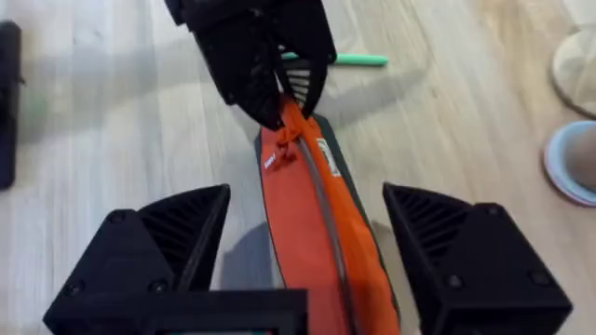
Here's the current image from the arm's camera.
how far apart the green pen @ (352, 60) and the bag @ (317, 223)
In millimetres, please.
199

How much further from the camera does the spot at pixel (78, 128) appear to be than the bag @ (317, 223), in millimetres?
121

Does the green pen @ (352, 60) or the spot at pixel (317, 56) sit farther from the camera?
green pen @ (352, 60)

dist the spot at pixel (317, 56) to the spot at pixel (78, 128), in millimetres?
273

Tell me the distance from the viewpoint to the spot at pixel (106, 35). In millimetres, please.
388

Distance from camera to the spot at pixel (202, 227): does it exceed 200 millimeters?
no

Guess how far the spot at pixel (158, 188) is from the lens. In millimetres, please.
333

